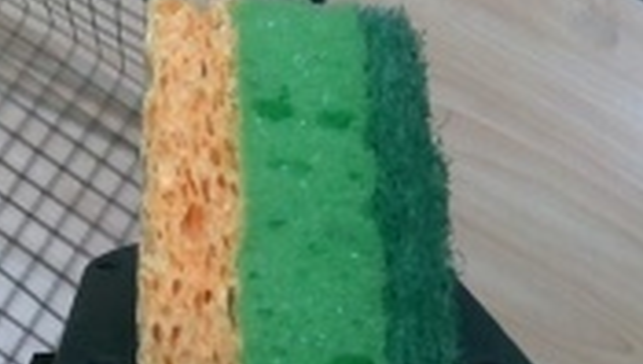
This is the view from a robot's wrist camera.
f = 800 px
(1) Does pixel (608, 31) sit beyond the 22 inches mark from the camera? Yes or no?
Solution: no
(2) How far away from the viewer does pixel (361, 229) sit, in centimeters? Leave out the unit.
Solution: 6.9
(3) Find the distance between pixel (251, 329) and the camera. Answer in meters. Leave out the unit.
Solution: 0.066
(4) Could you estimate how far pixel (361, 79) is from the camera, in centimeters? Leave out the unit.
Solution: 7.5
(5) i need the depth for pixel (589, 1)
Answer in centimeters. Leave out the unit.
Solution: 43.8
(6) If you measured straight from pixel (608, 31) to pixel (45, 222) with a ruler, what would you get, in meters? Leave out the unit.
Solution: 0.293
